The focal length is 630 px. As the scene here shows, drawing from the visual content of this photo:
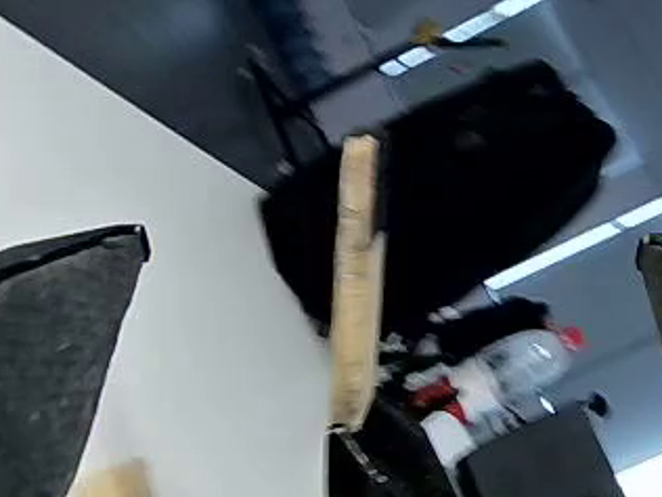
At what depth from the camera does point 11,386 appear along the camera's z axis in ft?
0.234

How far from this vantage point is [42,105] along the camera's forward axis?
46.9 centimetres

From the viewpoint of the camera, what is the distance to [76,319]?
0.277 ft

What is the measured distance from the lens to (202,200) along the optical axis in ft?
2.187

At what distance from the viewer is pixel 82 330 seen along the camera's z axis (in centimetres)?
8.6

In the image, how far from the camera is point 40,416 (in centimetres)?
7.7

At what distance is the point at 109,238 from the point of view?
0.094m

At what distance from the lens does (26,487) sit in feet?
0.246
